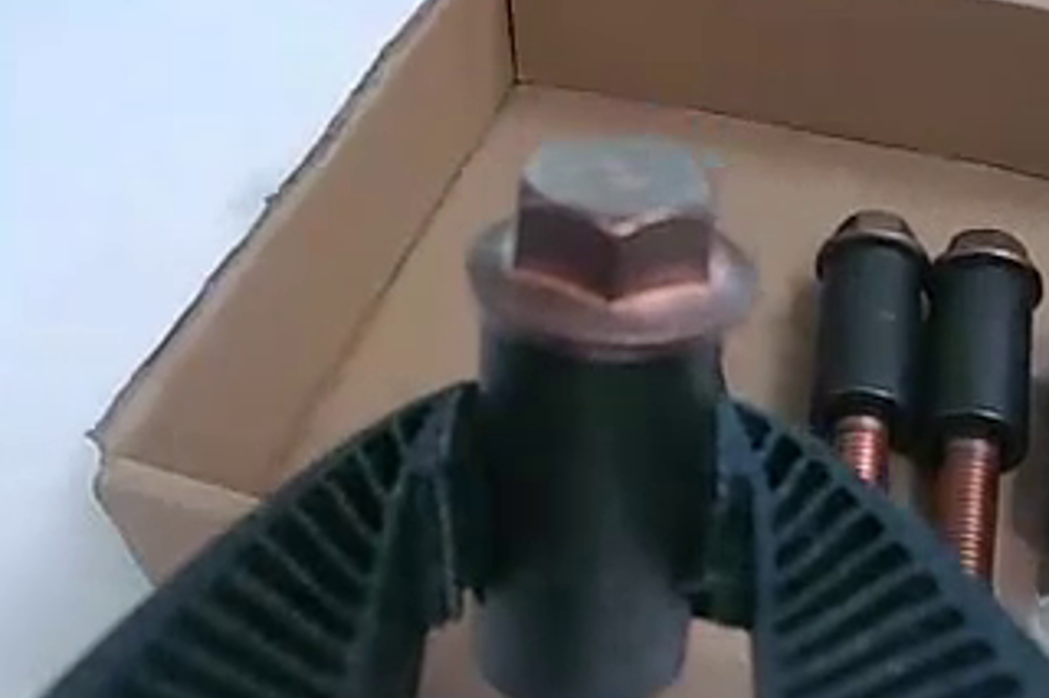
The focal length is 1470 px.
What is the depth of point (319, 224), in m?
0.283
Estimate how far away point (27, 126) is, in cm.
36.2
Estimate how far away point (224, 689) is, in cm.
9.4
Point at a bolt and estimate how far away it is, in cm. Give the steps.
Position in the image: (873, 260)
Endpoints: (816, 341), (914, 350)
Span in pixels = √((914 − 816)² + (350 − 341)²) = 98 px
Actual span ≈ 1.8 cm
Distance = focal length × actual span ÷ span in pixels = 1470 × 1.8 ÷ 98 = 27.0 cm
